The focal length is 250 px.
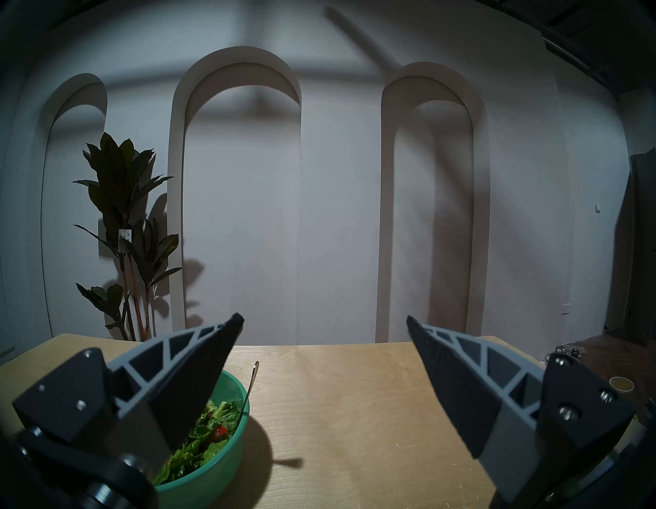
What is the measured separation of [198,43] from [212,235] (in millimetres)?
1257

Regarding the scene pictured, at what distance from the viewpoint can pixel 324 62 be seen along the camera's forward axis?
4.712ft

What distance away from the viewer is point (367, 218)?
1.535 metres

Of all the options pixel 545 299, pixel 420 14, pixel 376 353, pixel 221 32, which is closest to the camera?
pixel 376 353

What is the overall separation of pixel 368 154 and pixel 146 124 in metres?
1.379

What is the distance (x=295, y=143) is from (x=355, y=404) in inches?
63.34

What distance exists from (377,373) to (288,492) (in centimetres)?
28.7

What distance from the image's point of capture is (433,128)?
1.730 m

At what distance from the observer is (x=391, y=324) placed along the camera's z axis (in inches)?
70.30

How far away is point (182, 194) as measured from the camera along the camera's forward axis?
5.208ft

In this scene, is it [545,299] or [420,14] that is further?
[545,299]

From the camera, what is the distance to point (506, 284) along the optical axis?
1654mm

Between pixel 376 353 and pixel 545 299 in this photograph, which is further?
pixel 545 299

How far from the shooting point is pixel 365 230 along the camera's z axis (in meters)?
1.539

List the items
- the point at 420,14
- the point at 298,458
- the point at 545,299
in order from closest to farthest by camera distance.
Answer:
1. the point at 298,458
2. the point at 420,14
3. the point at 545,299

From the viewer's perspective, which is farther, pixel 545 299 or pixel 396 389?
pixel 545 299

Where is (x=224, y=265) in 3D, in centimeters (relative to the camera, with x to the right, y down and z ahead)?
(-67.7, 7.3, 165.4)

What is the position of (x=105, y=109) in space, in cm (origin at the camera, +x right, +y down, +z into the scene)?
(-160.9, -106.5, 146.3)

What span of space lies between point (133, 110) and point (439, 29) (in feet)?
7.081

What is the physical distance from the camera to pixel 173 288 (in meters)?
1.495

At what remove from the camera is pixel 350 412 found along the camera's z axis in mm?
365

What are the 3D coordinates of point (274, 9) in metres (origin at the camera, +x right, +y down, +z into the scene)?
(-0.333, -1.618, 1.368)

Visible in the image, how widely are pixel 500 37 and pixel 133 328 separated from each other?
3.376 metres
